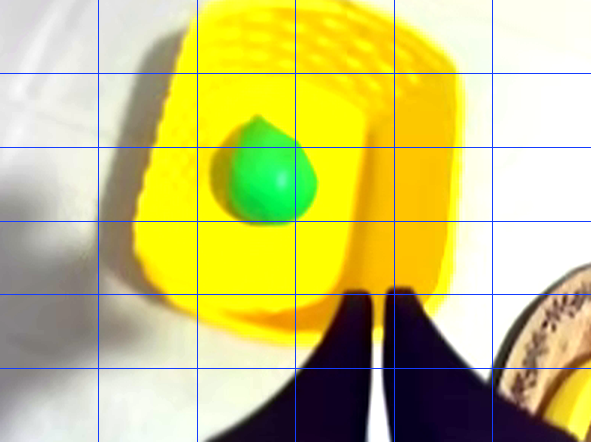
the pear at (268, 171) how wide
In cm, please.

~6.0 centimetres.

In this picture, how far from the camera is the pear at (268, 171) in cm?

~40.1 centimetres.

